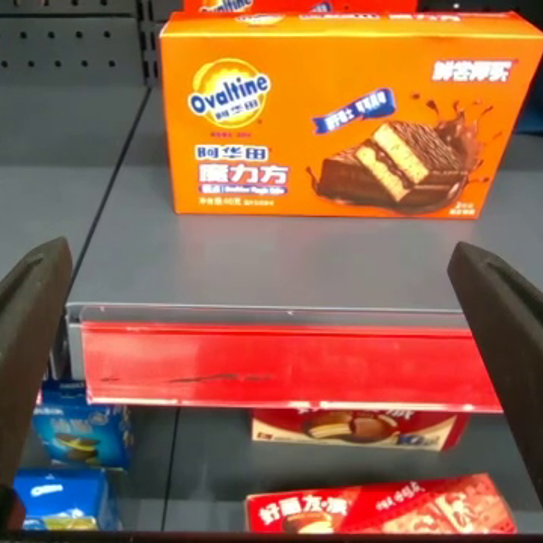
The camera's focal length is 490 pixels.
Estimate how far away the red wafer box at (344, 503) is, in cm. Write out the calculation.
Actual size ≈ 25.2 cm
Opposite edges: (246, 503), (506, 503)
Size in pixels = 506 - 246 = 260 px
Distance = focal length · actual size / size in pixels = 490 · 25.2 / 260 = 47.5 cm
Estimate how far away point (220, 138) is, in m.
0.266
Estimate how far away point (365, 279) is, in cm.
24.9
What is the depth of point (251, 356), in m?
0.235
